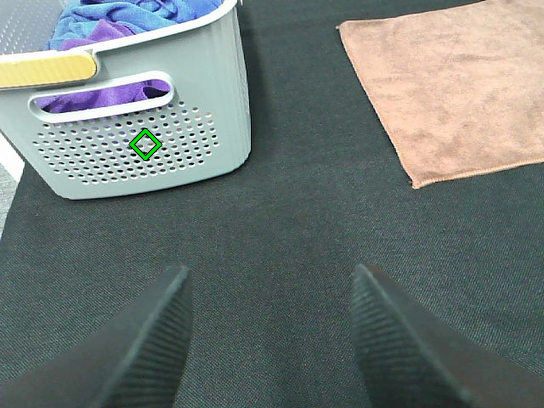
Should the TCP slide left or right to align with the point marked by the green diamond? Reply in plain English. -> Going by the photo, left.
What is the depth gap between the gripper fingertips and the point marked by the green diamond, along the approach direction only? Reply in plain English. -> 0.290 m along the approach axis.
